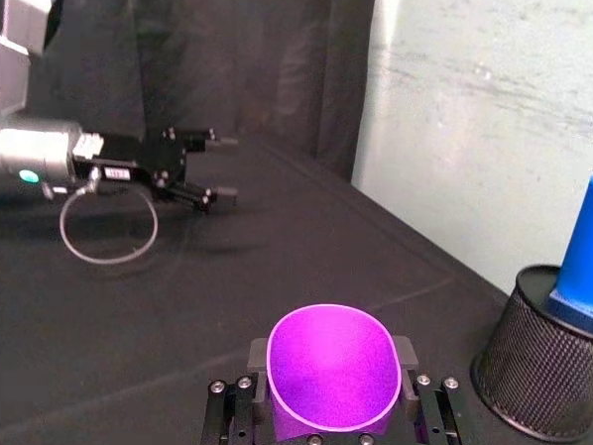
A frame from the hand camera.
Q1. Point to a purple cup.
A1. (332, 372)

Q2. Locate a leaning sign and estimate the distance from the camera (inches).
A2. not in this picture

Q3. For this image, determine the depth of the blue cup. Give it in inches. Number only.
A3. 9.6

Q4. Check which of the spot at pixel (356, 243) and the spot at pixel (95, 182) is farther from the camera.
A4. spot at pixel (356, 243)

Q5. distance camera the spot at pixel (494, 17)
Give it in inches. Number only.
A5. 26.7

